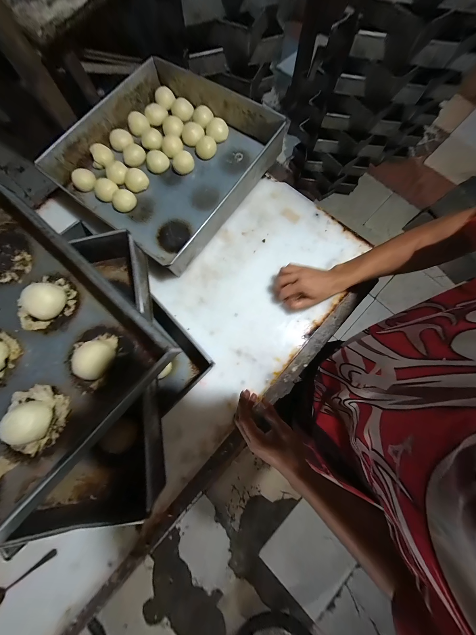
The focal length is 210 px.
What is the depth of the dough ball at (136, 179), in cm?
52.3
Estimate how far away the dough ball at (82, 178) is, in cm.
52.4
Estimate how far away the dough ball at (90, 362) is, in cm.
28.0
